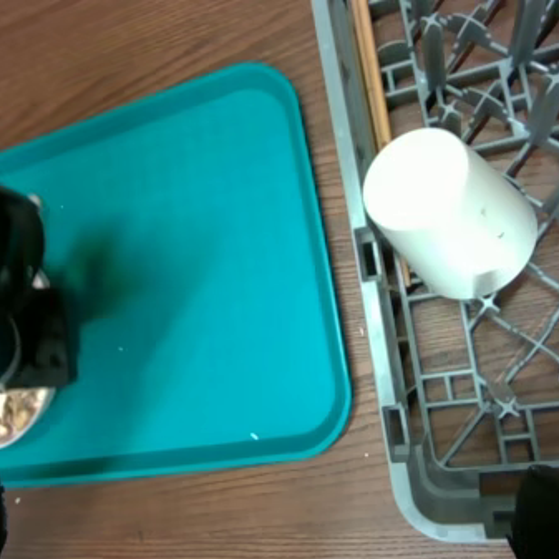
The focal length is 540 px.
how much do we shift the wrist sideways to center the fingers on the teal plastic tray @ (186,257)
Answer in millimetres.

left: 60

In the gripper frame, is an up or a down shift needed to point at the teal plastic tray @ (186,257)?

down

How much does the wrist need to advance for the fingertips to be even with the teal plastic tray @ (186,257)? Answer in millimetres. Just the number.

338

